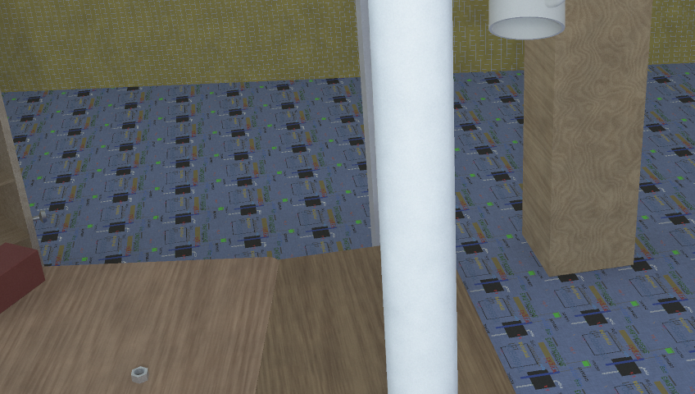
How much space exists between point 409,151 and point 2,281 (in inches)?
31.55

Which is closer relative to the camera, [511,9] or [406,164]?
[406,164]

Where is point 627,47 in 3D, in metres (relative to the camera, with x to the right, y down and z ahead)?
(0.631, -0.337, 2.241)

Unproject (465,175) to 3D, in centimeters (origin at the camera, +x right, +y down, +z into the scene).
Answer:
(36.1, -6.6, 303.2)

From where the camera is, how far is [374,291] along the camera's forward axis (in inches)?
44.92

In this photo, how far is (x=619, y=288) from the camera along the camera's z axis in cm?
243.3

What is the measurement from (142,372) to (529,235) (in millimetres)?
1739

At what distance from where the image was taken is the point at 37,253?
1.192m

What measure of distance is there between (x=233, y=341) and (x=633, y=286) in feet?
5.223

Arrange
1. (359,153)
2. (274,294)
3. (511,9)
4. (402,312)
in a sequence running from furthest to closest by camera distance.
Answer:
1. (359,153)
2. (274,294)
3. (511,9)
4. (402,312)

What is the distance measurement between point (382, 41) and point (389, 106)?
3.2 cm

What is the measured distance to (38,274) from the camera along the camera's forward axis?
120.0 cm

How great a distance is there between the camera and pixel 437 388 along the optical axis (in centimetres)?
54.2

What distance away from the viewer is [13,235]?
2541mm

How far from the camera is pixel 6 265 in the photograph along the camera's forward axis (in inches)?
45.76

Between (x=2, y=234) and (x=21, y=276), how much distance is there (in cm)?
146.2

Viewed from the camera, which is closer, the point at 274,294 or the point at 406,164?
the point at 406,164

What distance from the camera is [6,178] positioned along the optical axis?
8.078 feet

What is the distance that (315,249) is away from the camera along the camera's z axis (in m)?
2.704

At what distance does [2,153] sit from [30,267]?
54.23 inches

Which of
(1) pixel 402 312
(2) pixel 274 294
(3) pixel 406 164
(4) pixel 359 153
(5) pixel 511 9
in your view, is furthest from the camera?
(4) pixel 359 153

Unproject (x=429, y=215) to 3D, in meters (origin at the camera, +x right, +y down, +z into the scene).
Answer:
(0.041, 0.009, 0.496)
